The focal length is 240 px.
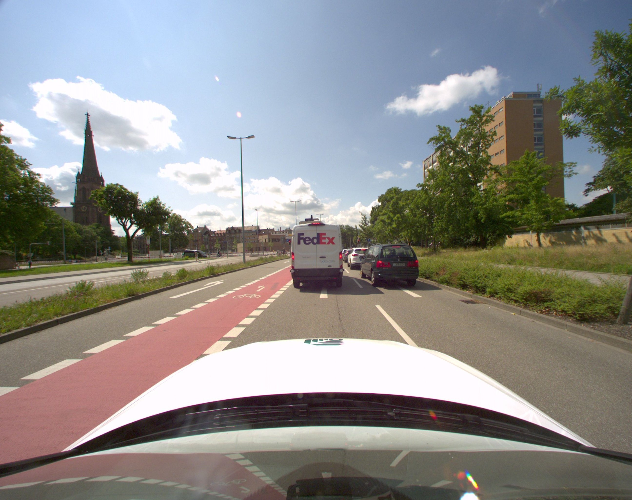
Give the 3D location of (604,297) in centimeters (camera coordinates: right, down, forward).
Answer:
(559, 96, 466)

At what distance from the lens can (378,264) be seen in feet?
29.8

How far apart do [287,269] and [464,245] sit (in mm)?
31036

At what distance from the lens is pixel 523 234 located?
29.8m

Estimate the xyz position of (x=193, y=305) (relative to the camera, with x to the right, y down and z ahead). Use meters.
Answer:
(-3.58, 1.58, 6.67)

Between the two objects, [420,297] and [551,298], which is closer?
[551,298]

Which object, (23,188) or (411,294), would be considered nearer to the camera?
(411,294)

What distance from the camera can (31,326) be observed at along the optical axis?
458cm

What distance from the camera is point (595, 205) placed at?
6261cm

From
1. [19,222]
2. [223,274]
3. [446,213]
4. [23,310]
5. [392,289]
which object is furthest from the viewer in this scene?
[19,222]

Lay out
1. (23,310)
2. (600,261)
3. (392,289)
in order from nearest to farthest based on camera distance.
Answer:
(23,310) → (392,289) → (600,261)

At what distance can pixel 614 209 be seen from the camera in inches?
533

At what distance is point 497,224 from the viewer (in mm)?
23238

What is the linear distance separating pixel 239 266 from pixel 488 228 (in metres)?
23.9

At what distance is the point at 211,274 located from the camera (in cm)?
1411

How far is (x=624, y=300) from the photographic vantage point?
406 cm

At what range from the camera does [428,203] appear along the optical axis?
2619 centimetres

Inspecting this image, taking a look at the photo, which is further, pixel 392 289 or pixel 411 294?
pixel 392 289

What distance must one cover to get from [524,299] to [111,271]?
1157 inches

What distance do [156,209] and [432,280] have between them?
129ft

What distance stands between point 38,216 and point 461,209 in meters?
58.0

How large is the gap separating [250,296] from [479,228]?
82.9 ft

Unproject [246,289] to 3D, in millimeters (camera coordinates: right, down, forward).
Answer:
(-2886, 1592, 9283)
